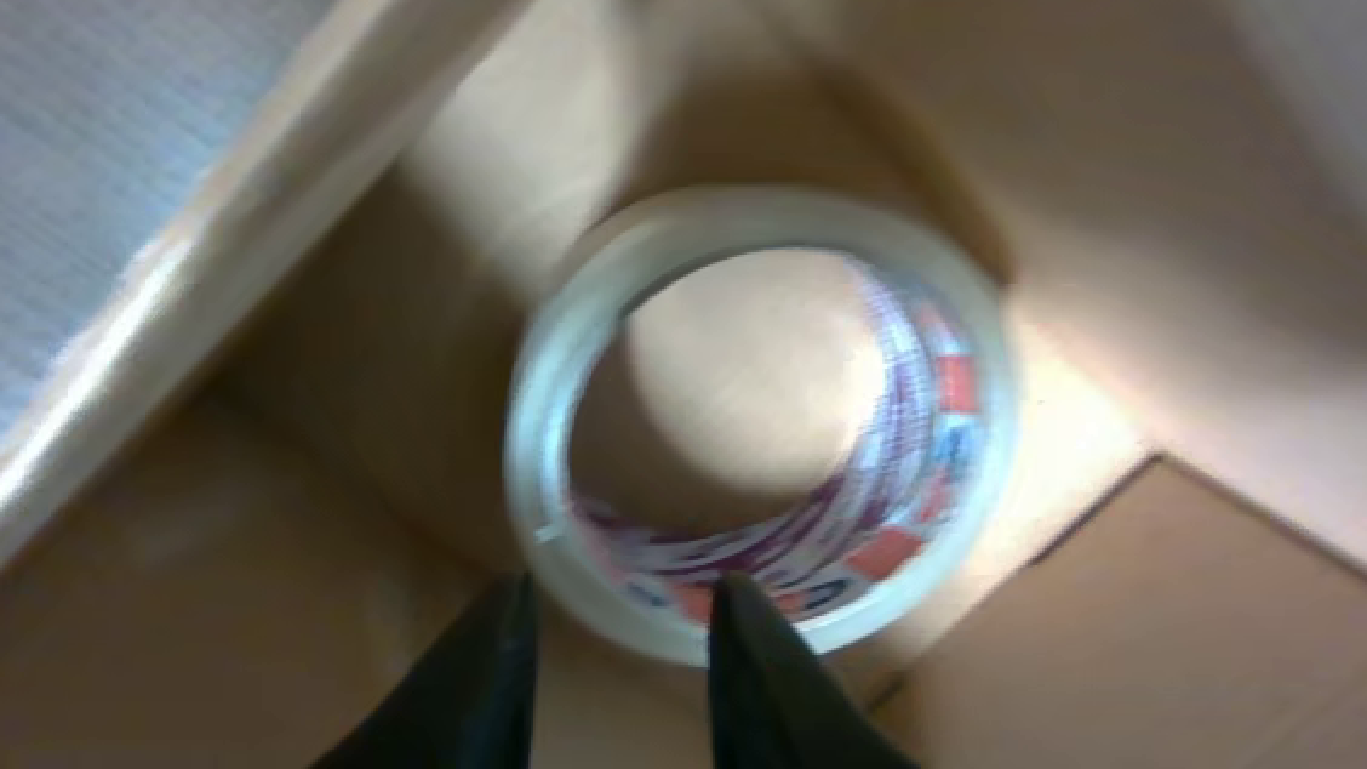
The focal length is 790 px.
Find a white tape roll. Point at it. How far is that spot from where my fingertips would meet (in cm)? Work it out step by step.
Where the fingertips would meet: at (608, 612), depth ≈ 9.5 cm
White tape roll: at (849, 559), depth ≈ 16.4 cm
Ahead = object depth − fingertip depth = 16.4 − 9.5 = 6.9 cm
Right of the fingertips ≈ 5.0 cm
Down from the fingertips ≈ 1.3 cm
Total distance = √(ahead² + right² + down²) = √(6.9² + 5.0² + 1.3²) = 8.6 cm
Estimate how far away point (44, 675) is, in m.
0.093
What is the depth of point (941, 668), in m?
0.198
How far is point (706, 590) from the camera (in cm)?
16.5
